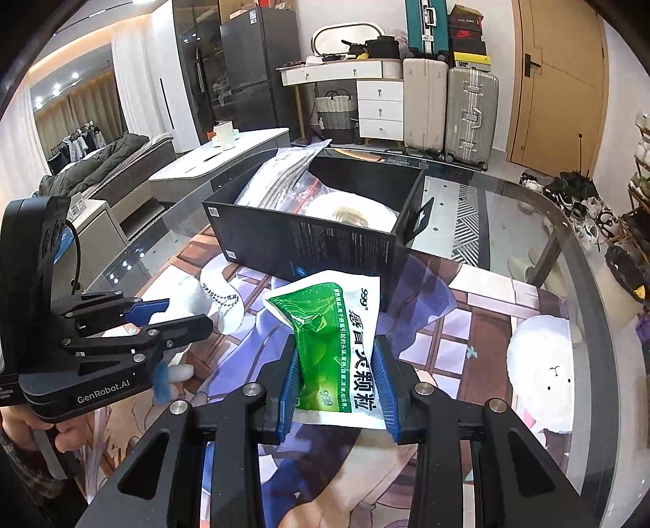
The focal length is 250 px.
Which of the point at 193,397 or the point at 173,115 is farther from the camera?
the point at 173,115

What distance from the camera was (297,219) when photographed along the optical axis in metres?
0.161

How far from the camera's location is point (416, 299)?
0.644ft

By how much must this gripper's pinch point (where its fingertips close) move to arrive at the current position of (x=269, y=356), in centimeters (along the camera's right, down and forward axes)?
(-5.0, 1.8, 4.1)

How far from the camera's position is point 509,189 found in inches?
14.52

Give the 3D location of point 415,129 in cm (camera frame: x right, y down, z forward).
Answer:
(55.0, -106.6, 145.2)

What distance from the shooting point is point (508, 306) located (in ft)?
0.594

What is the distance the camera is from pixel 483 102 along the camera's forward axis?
1.057 m

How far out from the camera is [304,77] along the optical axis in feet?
4.678

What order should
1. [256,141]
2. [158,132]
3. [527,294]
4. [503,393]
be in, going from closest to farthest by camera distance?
[503,393], [527,294], [256,141], [158,132]

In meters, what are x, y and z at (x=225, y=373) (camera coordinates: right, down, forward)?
(-0.082, 0.068, 0.161)

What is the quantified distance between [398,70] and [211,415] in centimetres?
191.6

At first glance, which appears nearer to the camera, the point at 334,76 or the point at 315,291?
the point at 315,291

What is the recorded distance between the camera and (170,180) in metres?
0.838

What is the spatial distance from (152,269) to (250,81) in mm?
2188

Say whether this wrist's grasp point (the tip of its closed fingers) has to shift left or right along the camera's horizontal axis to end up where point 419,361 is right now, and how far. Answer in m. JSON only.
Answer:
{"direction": "right", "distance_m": 0.056}

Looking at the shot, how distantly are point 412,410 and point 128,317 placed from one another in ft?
0.631

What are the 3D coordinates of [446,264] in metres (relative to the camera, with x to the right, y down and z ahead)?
(0.104, -0.016, 0.222)

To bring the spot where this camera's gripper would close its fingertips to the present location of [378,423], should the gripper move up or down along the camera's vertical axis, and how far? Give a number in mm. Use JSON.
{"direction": "down", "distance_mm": 28}

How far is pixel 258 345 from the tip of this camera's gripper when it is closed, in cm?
7.8

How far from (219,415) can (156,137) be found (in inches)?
82.50

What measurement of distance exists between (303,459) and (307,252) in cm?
14.0

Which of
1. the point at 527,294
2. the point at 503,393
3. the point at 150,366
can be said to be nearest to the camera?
the point at 150,366

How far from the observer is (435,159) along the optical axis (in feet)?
4.910

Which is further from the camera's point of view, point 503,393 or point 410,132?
point 410,132

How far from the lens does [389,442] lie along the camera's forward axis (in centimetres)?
12.4

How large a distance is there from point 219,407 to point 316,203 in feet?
0.588
